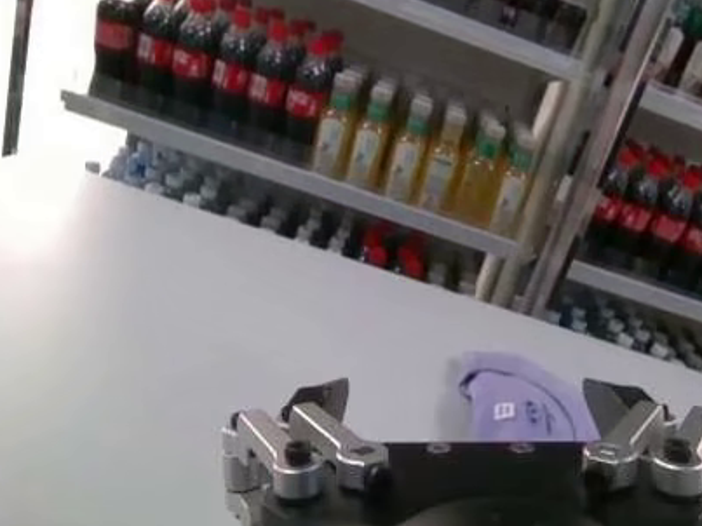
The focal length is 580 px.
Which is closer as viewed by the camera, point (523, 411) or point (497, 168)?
point (523, 411)

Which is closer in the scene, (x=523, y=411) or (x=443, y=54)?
(x=523, y=411)

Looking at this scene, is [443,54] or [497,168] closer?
[497,168]

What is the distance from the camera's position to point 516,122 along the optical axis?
1.159 m

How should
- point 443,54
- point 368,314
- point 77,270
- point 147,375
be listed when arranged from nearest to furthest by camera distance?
point 147,375 < point 77,270 < point 368,314 < point 443,54

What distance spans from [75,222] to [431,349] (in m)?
0.311

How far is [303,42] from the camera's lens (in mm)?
1090

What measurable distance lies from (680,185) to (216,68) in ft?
2.984

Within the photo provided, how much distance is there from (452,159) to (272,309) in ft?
2.276

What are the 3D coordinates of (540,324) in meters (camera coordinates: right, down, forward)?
(0.198, 0.064, 0.579)

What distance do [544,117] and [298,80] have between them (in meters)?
0.599

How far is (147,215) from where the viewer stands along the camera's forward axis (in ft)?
1.829

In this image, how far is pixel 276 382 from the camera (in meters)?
0.385

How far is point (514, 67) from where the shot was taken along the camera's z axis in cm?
132.3

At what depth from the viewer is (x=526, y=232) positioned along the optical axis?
3.473 ft

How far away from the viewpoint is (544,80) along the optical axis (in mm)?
1332

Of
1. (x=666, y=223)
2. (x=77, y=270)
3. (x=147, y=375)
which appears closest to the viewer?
(x=147, y=375)

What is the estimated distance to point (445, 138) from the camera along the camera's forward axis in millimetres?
1069

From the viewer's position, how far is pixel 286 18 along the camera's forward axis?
1341 millimetres

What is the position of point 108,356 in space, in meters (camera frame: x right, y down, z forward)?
(-0.143, 0.056, 0.368)

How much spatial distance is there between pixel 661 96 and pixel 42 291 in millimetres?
996

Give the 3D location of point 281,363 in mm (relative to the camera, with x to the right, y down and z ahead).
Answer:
(-46, 68, 407)

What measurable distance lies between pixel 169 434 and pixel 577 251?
0.959 meters
